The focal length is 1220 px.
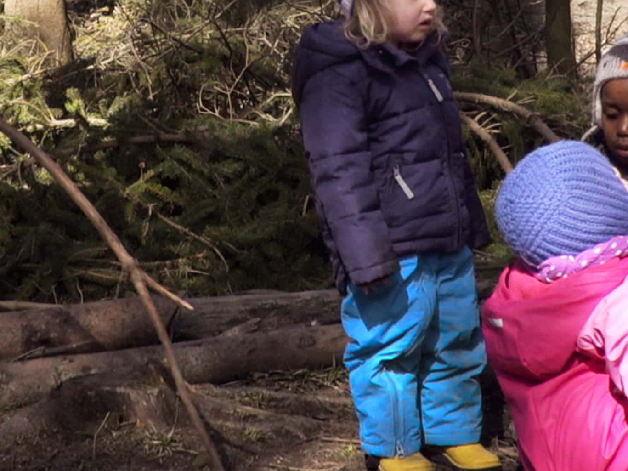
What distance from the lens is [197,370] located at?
453 centimetres

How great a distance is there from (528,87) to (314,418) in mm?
3419

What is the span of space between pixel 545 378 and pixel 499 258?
2193mm

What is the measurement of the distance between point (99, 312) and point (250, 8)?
13.5ft

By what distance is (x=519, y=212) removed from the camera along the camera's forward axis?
120 inches

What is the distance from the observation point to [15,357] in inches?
183

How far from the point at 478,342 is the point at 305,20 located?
4.43 m

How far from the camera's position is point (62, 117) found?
7.25m

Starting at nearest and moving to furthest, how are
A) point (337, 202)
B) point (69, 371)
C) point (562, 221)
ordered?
point (562, 221)
point (337, 202)
point (69, 371)

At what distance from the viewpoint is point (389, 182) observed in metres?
3.84

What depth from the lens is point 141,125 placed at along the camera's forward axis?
265 inches

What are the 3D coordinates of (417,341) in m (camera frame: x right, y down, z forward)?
(0.33, 0.34, 3.85)

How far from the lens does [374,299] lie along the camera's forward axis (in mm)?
3842

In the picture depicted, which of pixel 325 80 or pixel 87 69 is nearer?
pixel 325 80

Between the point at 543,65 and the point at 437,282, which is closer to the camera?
the point at 437,282

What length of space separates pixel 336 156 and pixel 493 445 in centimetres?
123

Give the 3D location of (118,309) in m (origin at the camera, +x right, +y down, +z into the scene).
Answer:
(-0.73, 0.28, 4.76)

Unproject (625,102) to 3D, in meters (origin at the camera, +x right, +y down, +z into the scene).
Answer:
(0.95, -0.41, 3.63)

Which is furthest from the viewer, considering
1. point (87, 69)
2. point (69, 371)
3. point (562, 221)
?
point (87, 69)

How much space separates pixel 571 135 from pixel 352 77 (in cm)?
319

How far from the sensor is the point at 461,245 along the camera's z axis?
3.94m

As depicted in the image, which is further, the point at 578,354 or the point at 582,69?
the point at 582,69

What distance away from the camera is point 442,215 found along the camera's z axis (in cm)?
386
